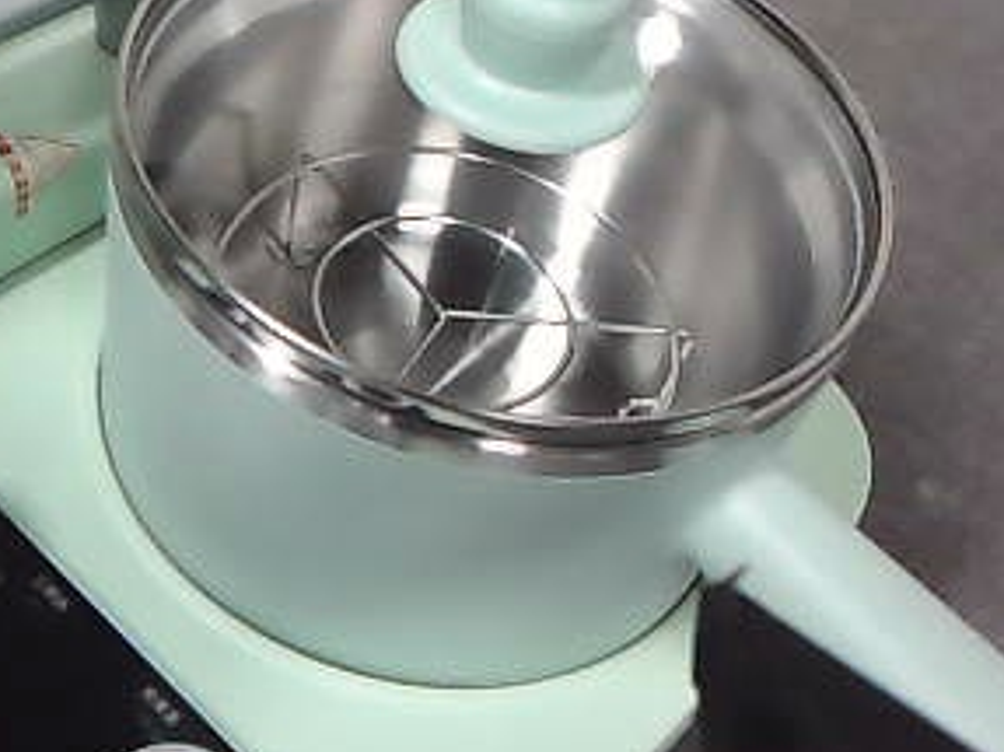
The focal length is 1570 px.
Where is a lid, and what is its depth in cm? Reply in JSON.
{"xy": [397, 250], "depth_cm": 38.3}
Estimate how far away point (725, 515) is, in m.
0.30
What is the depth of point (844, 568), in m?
0.29
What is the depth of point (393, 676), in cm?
33.1
